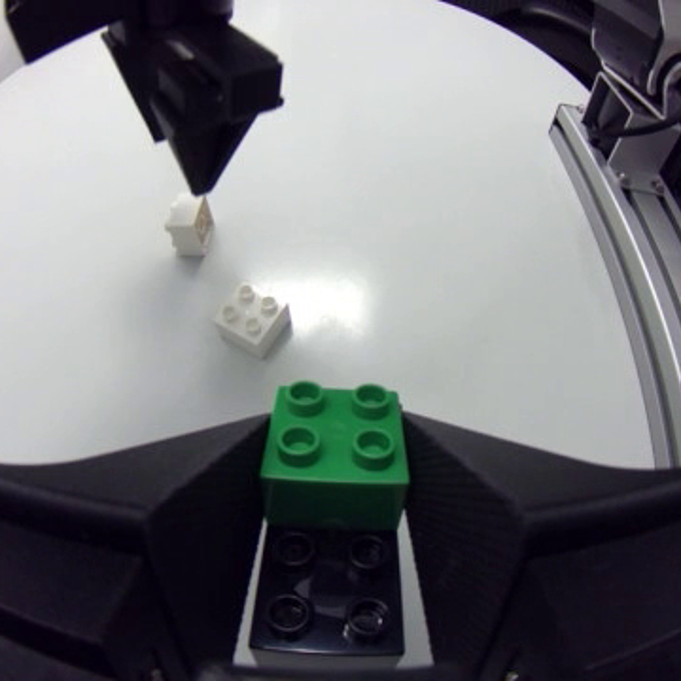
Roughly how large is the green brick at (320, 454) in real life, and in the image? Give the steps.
Actual size ≈ 3.0 cm
Edge pixels: (266, 453), (406, 458)
Size in the image = √((406 − 266)² + (458 − 453)²) = 140 px
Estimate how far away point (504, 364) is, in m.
0.239
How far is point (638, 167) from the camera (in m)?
0.270
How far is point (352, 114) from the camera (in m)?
0.370
